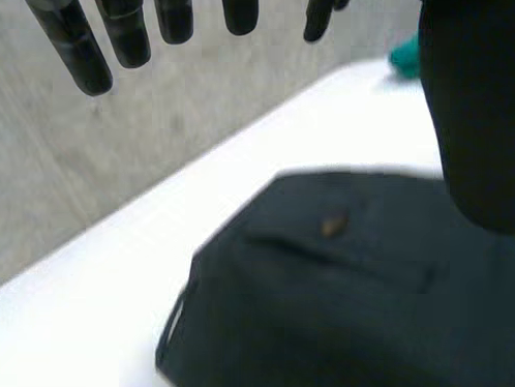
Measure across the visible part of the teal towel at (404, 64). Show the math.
Physical span ~ 5.3 cm
Edges: (404, 42), (404, 77)
Apparent span = 77 - 42 = 35 px
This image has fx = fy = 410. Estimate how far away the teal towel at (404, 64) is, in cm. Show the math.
Depth = focal length * physical span / apparent span = 410 * 5.3 / 35 = 62.1 cm
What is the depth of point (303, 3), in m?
0.860
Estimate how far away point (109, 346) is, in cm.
34.3
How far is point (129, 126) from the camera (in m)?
0.664
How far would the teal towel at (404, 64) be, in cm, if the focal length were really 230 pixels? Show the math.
Depth = focal length * physical span / apparent span = 230 * 5.3 / 35 = 34.8 cm
